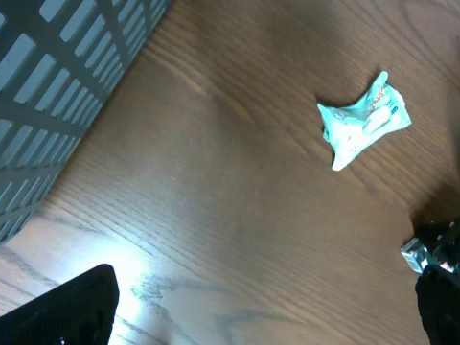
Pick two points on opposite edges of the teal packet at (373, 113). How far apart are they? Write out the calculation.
Physical size: about 10.6 cm
Edge pixels: (325, 138), (403, 99)
Size in the image = sqrt((403 - 325)^2 + (138 - 99)^2) = 87 px
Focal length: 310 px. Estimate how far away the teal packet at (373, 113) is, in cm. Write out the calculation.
Depth = focal length * physical size / size in the image = 310 * 10.6 / 87 = 37.8 cm
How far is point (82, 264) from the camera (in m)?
0.323
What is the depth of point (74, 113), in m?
0.243
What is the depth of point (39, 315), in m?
0.068
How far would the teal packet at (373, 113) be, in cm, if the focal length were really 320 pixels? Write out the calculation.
Depth = focal length * physical size / size in the image = 320 * 10.6 / 87 = 39.0 cm
